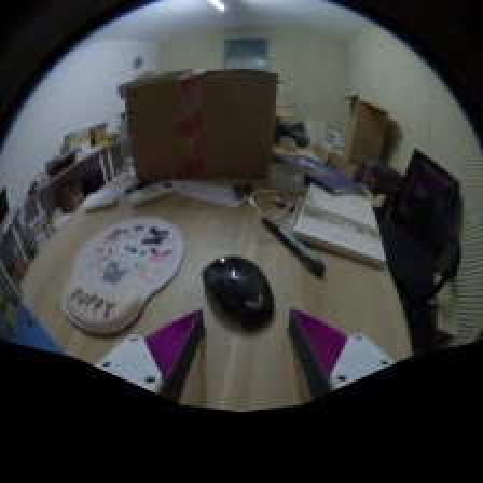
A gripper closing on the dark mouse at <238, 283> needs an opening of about 6cm.
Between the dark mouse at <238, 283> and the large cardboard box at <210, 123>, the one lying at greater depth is the large cardboard box.
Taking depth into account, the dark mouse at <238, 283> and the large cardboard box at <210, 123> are 41cm apart.
